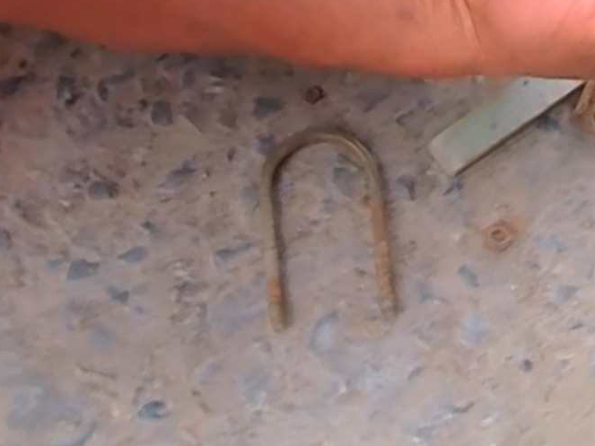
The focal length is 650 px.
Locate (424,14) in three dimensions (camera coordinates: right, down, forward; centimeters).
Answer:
(5.5, -9.0, 27.5)

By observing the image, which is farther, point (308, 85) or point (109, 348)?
point (308, 85)

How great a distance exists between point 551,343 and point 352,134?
180mm

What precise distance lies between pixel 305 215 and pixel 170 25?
0.539 feet

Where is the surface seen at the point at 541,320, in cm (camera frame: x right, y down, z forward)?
(14.7, 5.9, 38.5)

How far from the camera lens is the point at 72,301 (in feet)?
1.334

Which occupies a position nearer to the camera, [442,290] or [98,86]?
[442,290]

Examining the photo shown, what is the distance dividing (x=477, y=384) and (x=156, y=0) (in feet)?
0.889

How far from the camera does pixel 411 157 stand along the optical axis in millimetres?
423

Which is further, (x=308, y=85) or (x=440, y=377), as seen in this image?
(x=308, y=85)

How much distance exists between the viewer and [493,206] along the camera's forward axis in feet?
1.339

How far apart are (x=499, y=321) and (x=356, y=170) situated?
130 millimetres

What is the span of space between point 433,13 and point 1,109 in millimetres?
319

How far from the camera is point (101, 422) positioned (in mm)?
388

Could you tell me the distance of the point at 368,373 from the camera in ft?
1.253

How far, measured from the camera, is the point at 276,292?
394mm

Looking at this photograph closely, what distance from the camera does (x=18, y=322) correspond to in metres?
0.406

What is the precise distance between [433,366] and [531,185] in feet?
0.438

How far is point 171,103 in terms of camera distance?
0.445 meters

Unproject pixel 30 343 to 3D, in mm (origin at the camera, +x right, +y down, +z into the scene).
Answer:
(-162, 73, 401)

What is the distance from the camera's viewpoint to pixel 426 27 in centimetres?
27.6
